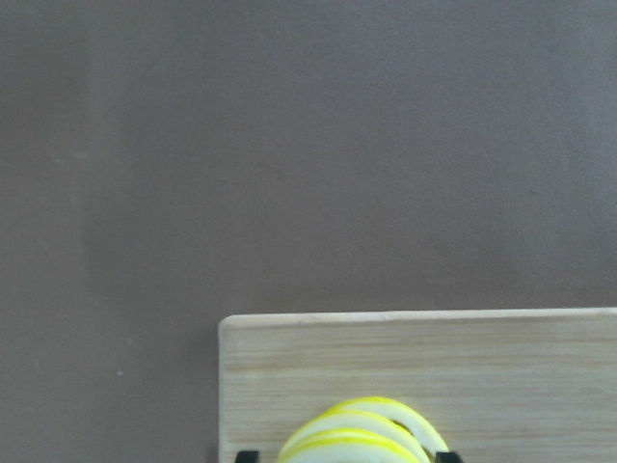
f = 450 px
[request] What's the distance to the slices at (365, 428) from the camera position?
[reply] 14.8 cm
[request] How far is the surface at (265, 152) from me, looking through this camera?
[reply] 20.2 cm
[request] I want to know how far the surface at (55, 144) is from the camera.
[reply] 20.9 cm
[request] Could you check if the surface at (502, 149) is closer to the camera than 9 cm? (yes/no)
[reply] no
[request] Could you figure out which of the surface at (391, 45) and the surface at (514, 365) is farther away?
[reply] the surface at (391, 45)
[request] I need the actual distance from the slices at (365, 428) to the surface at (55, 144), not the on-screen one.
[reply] 18.5 cm
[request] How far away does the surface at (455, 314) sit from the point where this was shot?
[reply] 17.7 cm
